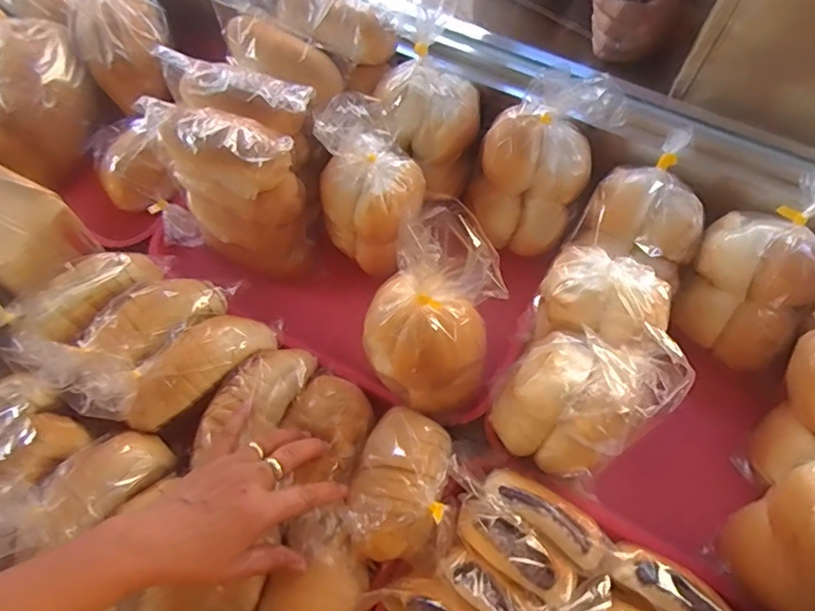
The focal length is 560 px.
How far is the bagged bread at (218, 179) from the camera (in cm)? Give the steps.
Edge pixels: (206, 108), (291, 273)
Actual span ~ 18.0 cm
Apparent span = sqrt((291 - 206)**2 + (273 - 108)**2) = 186 px
Depth = focal length * actual span / apparent span = 560 * 18.0 / 186 = 54.2 cm
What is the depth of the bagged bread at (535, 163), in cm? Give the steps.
Edge pixels: (593, 77), (498, 249)
Actual span ~ 18.7 cm
Apparent span = sqrt((593 - 498)**2 + (249 - 77)**2) = 196 px
Depth = focal length * actual span / apparent span = 560 * 18.7 / 196 = 53.4 cm
